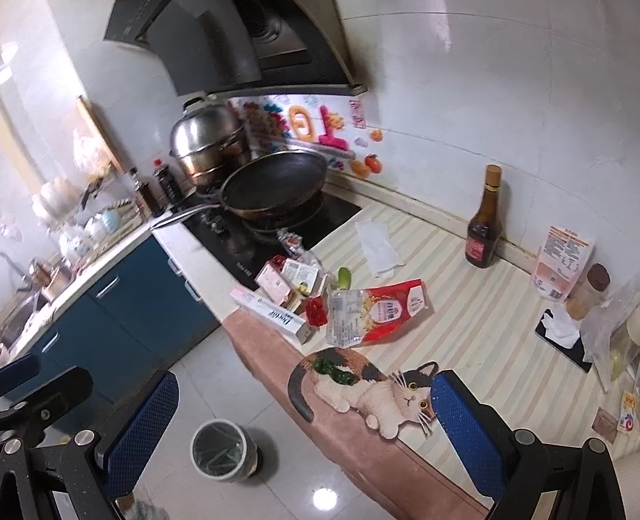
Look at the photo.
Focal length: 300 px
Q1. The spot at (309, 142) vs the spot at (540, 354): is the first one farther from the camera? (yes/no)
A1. Yes.

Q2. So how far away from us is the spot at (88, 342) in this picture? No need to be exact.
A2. 42 in.

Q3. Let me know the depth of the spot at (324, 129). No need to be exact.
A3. 34 in.

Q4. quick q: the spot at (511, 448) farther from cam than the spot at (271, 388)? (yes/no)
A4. No.

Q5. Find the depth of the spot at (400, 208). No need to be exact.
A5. 32 in.

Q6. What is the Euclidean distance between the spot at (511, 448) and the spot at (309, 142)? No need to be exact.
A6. 40 in.

